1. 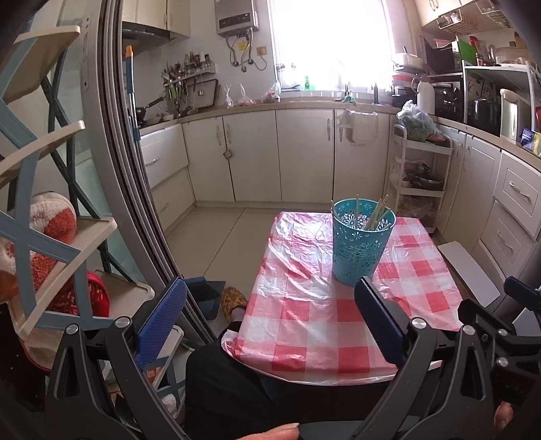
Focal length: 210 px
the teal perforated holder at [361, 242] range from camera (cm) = 34.3
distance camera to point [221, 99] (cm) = 162.8
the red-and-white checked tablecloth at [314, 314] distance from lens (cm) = 36.6
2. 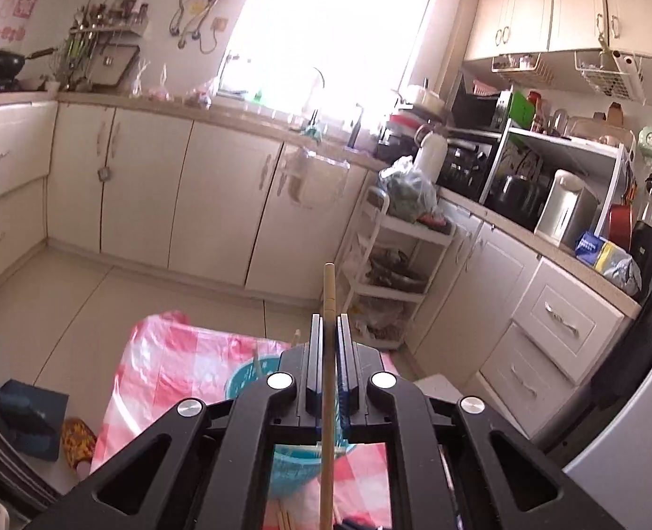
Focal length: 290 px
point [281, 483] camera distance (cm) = 21.9
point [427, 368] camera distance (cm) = 113.4
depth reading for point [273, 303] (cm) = 137.6
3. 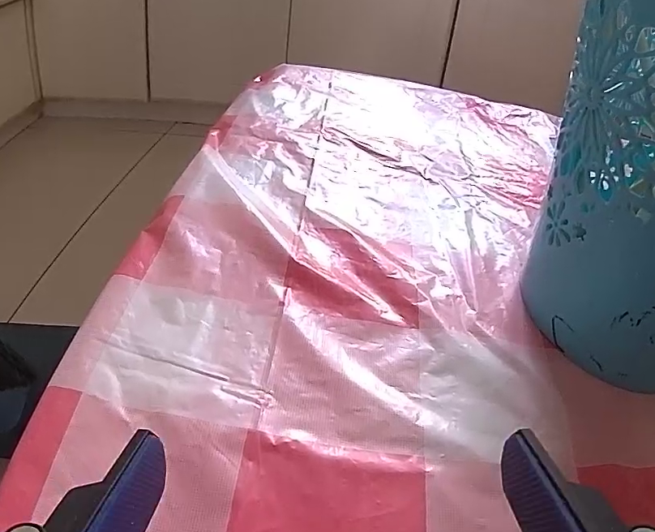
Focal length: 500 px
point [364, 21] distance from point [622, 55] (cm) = 103.6
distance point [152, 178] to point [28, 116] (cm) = 56.0
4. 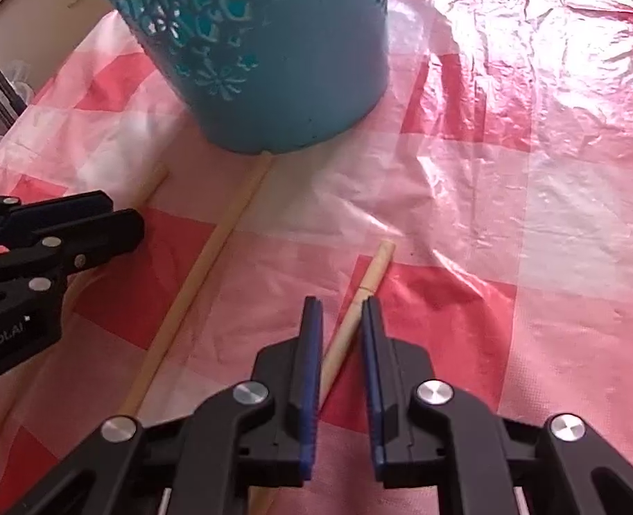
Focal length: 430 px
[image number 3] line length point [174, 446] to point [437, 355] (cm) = 9.8
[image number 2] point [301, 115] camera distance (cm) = 151.0
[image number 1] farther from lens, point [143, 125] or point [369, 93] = point [369, 93]
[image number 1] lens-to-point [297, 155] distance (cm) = 131.3
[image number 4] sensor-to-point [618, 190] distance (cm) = 12.8
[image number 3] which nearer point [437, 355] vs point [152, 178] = point [437, 355]
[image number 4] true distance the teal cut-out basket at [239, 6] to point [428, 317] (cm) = 11.1
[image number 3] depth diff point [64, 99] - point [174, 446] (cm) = 111.0
